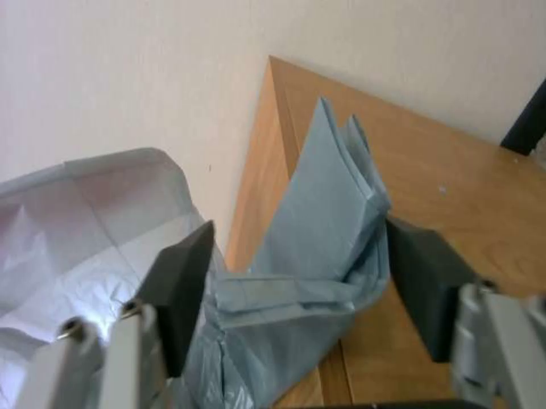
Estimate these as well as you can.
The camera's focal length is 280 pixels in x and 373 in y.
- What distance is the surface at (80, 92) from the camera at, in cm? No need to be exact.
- 34 cm.
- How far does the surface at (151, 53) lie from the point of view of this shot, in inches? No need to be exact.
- 13 in.
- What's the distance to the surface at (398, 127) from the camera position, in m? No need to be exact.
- 0.32 m.
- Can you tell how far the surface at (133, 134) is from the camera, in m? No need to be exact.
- 0.37 m.
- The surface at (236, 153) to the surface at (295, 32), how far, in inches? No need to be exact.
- 6 in.
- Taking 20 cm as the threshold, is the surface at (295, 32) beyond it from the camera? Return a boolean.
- True
